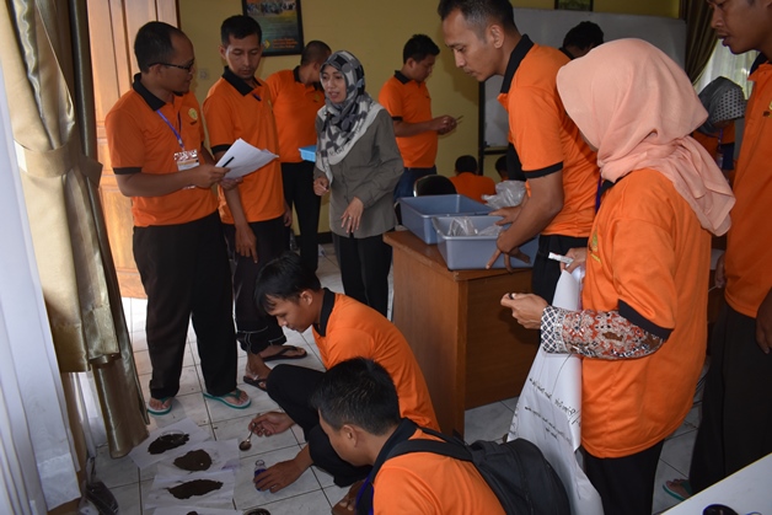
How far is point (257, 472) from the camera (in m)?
2.079
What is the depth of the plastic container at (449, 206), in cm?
272.0
